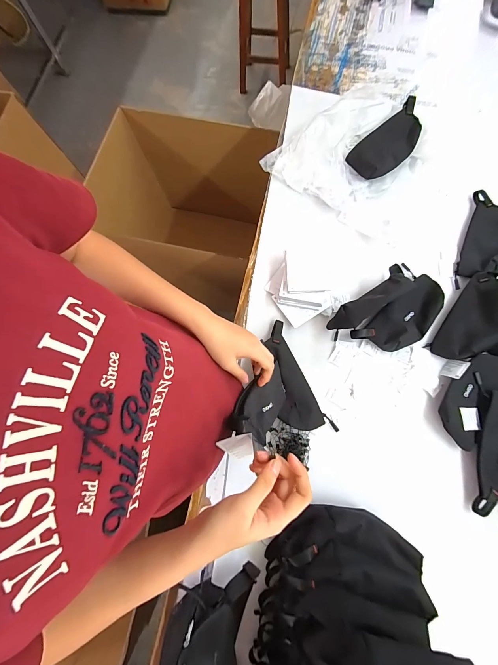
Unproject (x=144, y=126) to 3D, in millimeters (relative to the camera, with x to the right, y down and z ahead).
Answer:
(-383, -759, 1036)

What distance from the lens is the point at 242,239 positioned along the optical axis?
1.516 metres

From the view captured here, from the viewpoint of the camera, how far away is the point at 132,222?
3.738 feet

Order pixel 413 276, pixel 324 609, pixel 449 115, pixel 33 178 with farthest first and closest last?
pixel 449 115
pixel 413 276
pixel 324 609
pixel 33 178

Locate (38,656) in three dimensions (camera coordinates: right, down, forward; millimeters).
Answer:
(-162, 249, 234)

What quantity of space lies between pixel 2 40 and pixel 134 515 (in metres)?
2.807

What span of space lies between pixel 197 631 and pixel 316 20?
1.491m

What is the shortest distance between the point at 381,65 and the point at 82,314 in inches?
42.80

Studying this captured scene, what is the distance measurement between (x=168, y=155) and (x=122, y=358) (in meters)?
1.209

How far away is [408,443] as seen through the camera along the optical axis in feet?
1.824

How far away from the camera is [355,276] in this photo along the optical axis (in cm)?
62.4

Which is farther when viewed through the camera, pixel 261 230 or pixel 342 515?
pixel 261 230

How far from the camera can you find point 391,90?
77.3 centimetres

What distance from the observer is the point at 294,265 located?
0.638m

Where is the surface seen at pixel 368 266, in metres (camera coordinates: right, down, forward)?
(0.270, -0.151, 0.630)

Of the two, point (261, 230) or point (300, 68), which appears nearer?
point (261, 230)

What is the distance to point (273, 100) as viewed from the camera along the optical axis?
1.137m

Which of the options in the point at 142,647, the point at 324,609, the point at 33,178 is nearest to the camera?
the point at 33,178

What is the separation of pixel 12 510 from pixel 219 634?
437 mm

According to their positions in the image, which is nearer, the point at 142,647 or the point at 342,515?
the point at 342,515

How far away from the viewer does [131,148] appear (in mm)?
1035

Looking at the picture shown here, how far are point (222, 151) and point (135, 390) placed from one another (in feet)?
3.670

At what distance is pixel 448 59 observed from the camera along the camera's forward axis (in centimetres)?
81.3
